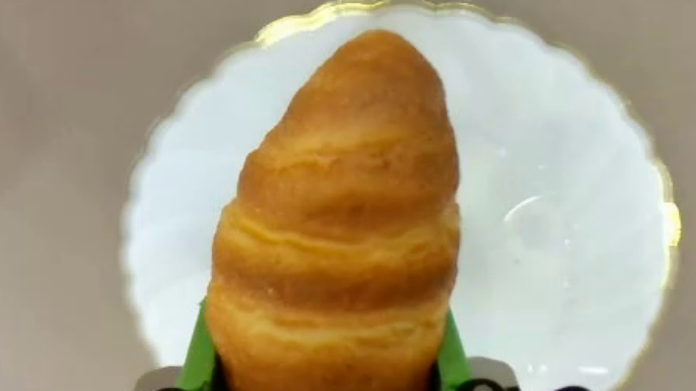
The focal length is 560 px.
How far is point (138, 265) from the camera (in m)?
0.22
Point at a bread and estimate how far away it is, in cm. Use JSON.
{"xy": [336, 241], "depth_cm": 10.6}
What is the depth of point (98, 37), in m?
0.20
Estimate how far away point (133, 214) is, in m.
0.21
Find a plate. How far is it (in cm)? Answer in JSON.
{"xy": [562, 226], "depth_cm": 18.9}
